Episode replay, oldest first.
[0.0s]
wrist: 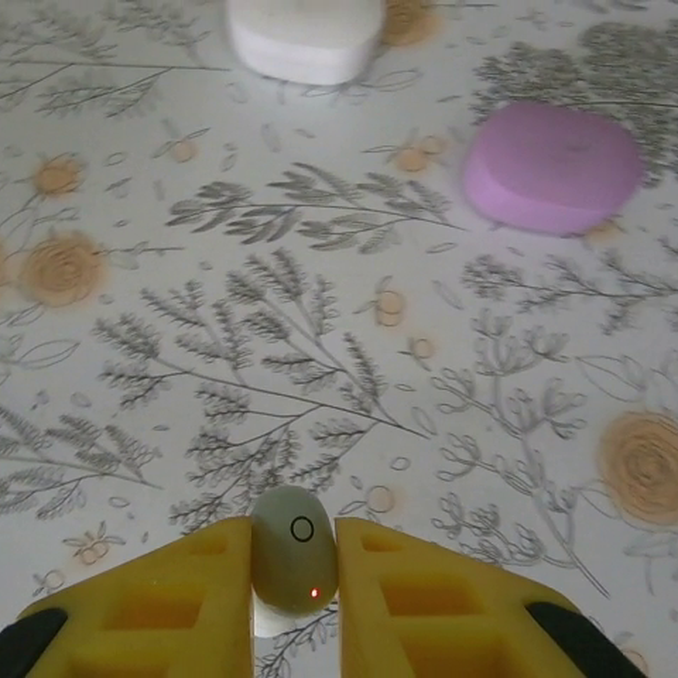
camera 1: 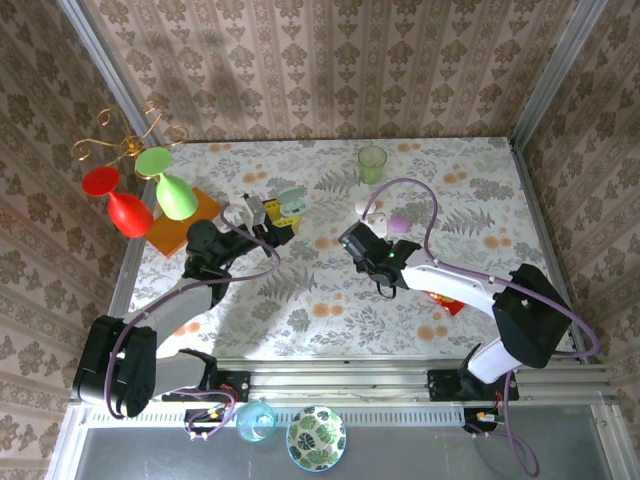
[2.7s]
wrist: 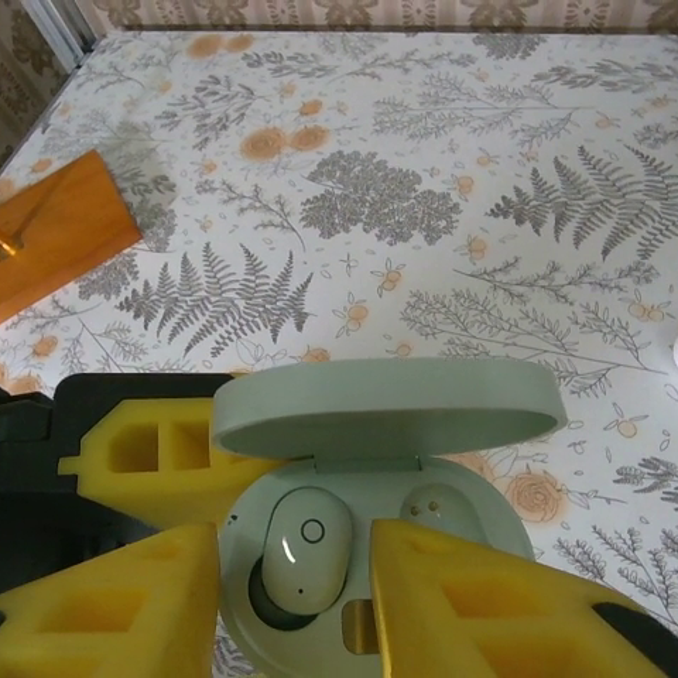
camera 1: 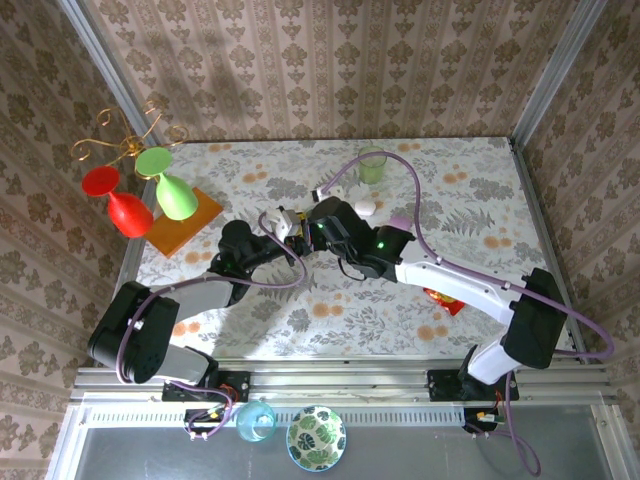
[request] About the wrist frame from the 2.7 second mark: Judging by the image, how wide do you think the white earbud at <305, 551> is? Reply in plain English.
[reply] About 1.5 cm, judging by the image.
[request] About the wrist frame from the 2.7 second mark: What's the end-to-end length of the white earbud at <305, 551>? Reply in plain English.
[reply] That's around 2.1 cm.
